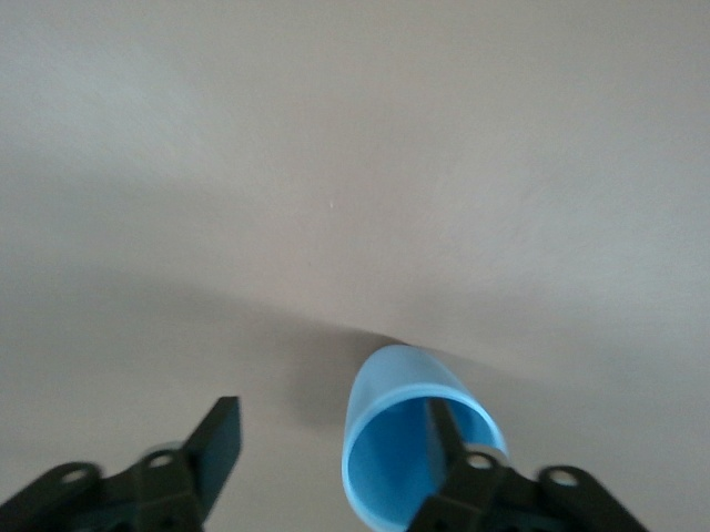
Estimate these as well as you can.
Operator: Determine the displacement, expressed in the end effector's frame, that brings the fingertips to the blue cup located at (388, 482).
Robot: 1.0 in right, 2.1 in down, 2.2 in forward
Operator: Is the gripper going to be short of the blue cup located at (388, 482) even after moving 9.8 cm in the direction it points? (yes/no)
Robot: No
